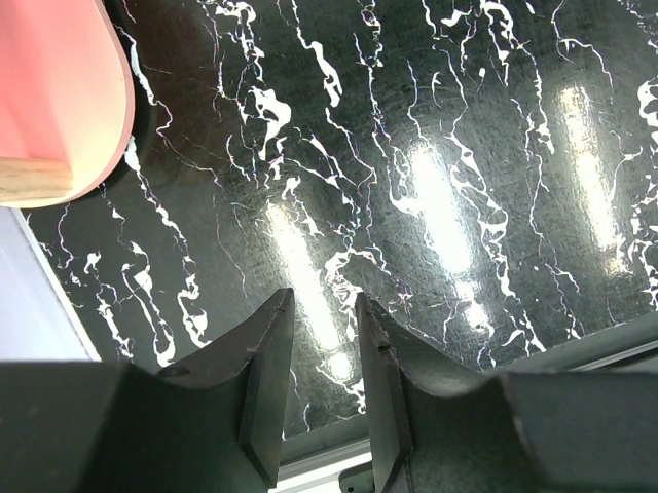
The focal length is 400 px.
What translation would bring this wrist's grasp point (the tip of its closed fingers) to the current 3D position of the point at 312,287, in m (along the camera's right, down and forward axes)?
(-0.015, 0.014, 0.211)

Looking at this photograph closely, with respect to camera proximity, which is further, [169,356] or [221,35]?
[169,356]

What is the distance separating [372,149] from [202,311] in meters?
0.209

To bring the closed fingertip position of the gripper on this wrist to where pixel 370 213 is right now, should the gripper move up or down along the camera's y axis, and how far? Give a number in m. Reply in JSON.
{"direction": "up", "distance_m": 0.051}

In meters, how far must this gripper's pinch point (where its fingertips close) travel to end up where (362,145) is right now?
0.217

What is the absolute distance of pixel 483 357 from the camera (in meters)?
0.376

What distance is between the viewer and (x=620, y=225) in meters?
0.351

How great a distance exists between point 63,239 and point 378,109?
296 millimetres

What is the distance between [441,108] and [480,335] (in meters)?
0.206

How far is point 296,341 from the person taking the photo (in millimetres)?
371

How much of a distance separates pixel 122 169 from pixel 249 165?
108mm

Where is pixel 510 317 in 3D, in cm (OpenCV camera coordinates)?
(16.6, 6.2, 36.8)

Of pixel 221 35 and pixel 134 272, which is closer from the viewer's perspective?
pixel 221 35

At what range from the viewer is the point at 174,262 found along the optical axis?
355 millimetres

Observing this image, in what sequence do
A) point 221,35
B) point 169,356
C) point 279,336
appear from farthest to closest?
point 169,356, point 221,35, point 279,336

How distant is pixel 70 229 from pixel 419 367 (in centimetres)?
36.6

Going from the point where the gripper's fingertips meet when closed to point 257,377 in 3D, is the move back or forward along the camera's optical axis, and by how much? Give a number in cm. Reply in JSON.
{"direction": "back", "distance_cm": 7.5}

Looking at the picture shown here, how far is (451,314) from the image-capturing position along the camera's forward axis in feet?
1.203

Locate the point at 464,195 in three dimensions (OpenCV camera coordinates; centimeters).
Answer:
(11.5, -4.7, 34.5)

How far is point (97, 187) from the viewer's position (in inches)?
13.41

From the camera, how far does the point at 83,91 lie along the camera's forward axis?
0.299 m

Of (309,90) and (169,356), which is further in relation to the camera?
(169,356)

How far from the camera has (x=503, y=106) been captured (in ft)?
1.082

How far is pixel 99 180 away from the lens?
1.043ft

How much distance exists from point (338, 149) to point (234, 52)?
113mm

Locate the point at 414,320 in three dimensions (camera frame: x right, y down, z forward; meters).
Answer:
(0.077, 0.065, 0.368)

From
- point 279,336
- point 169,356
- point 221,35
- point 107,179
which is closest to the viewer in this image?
point 279,336
